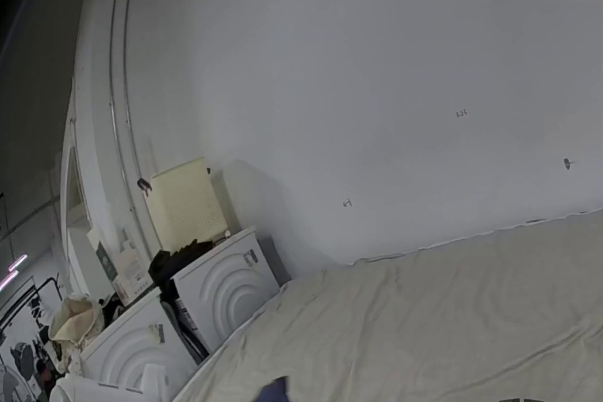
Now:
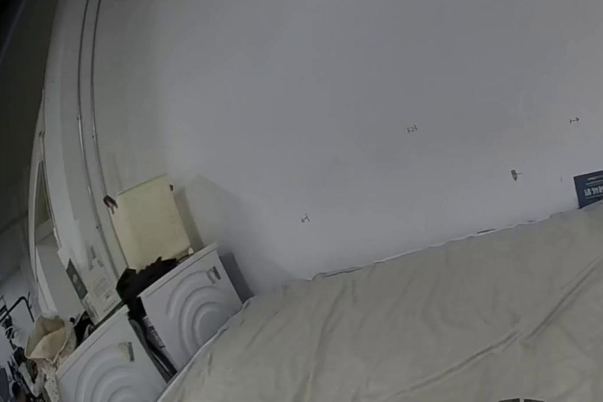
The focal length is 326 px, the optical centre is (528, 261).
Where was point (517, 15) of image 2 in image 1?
[570, 0]
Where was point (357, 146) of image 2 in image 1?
[403, 131]
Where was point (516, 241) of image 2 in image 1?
[569, 233]
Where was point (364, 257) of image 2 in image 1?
[407, 243]
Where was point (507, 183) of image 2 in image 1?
[559, 173]
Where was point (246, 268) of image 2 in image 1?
[285, 252]
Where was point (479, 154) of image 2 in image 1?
[530, 141]
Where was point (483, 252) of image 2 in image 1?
[535, 243]
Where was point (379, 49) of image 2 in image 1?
[426, 32]
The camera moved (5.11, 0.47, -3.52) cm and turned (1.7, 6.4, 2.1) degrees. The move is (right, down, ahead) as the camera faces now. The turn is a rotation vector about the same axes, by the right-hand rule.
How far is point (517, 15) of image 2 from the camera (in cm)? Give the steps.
Match in image 1: (570, 0)
Lens distortion: too large to triangulate
Estimated depth ~ 97.8 cm
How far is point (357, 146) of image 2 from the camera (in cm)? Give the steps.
Match in image 1: (403, 131)
Lens distortion: too large to triangulate
Estimated depth ~ 115.1 cm
